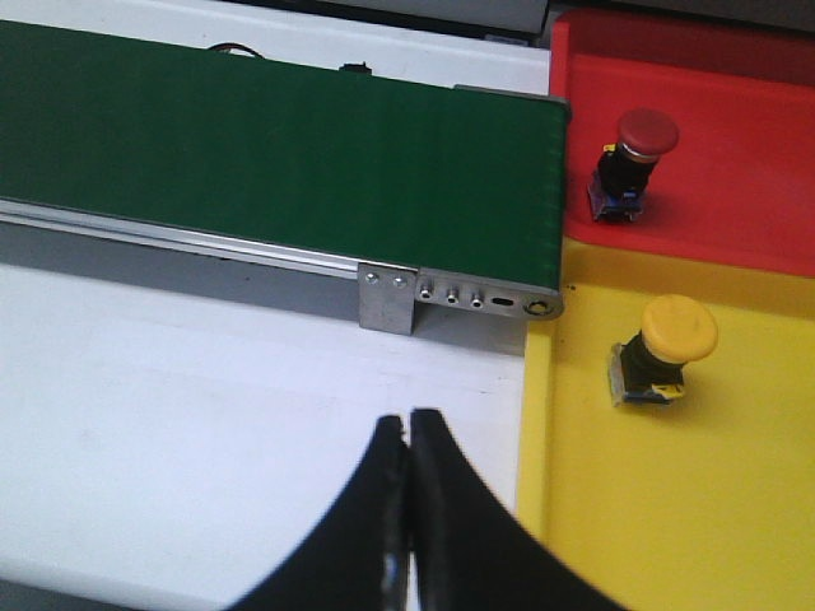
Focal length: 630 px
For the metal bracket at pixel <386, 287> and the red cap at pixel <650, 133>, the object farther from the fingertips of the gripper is the red cap.
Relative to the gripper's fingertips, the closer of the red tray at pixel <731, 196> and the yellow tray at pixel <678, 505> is the yellow tray.
